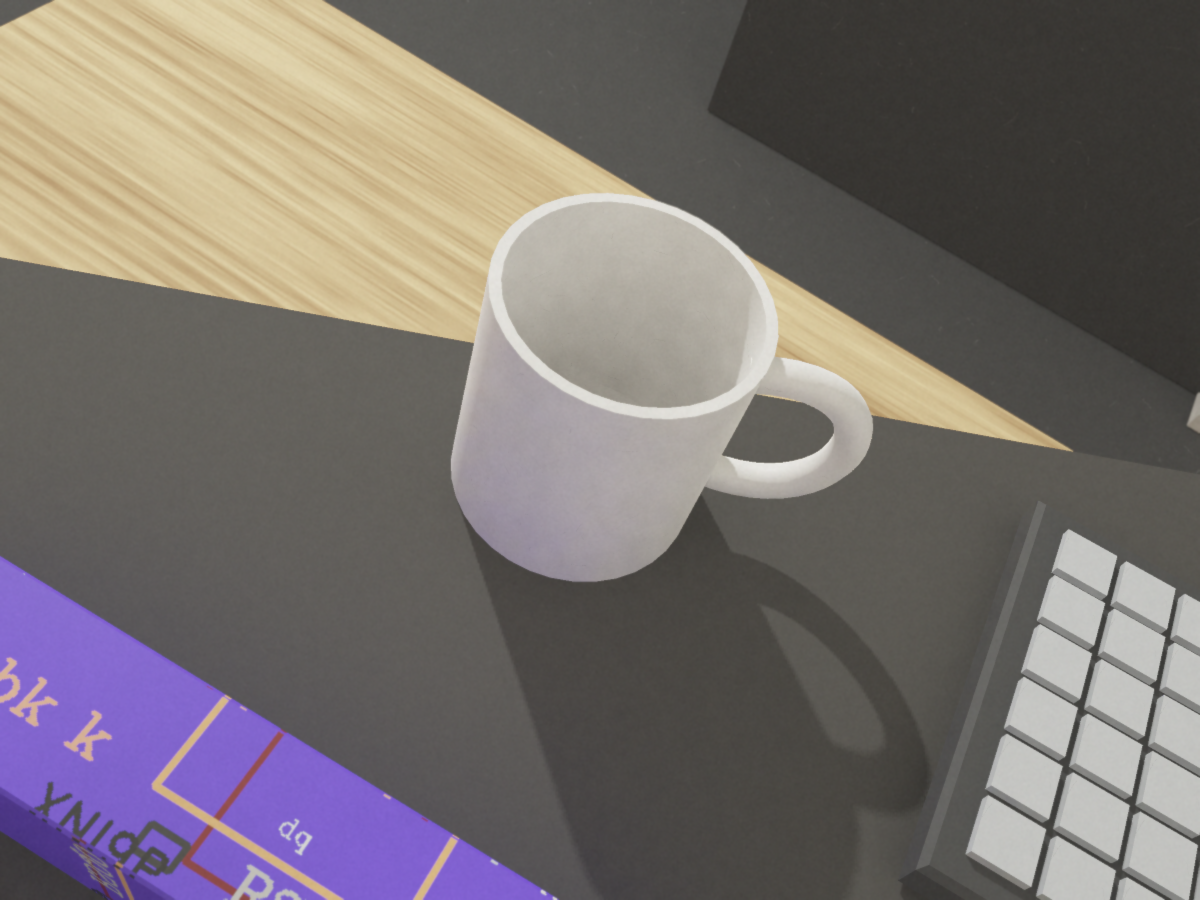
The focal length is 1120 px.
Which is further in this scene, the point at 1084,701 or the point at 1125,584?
the point at 1125,584

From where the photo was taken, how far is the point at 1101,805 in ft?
0.94

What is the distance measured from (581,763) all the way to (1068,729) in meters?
0.13

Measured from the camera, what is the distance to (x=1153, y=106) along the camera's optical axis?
1303mm

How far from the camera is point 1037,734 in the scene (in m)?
0.29

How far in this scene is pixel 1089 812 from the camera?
284mm

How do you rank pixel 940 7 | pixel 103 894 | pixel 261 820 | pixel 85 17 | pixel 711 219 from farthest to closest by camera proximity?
pixel 711 219
pixel 940 7
pixel 85 17
pixel 103 894
pixel 261 820

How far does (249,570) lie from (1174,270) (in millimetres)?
1415

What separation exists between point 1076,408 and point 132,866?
143.4 cm

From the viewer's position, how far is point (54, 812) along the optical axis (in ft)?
0.67

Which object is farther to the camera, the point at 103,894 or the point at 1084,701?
the point at 1084,701

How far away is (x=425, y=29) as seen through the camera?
1.60 metres

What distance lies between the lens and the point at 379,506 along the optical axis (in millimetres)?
309

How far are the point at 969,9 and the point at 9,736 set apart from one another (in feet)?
4.55

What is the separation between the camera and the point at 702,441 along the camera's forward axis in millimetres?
264

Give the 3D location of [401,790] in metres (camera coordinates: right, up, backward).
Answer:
(-0.047, -0.081, -0.266)

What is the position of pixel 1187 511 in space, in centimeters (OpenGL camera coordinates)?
(19.7, -2.1, -37.6)
